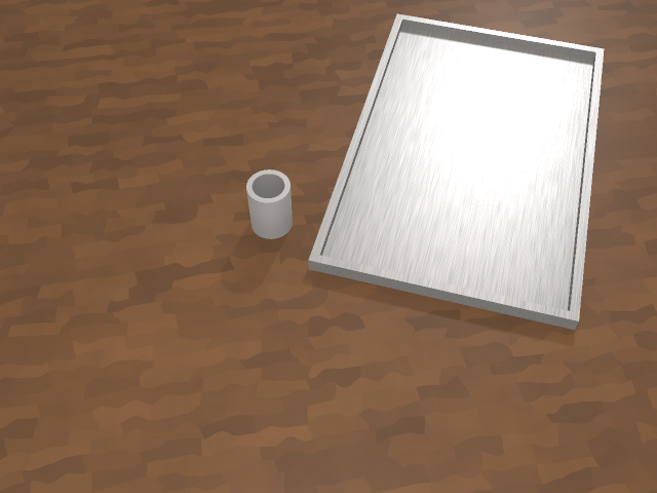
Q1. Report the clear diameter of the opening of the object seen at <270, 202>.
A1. Roughly 2.3 cm.

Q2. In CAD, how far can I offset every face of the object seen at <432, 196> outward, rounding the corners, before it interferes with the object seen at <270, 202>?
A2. Roughly 2.3 cm.

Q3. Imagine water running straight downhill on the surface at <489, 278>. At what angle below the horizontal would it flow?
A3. Roughly 0°.

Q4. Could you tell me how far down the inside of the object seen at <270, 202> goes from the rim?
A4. Roughly 3.7 cm.

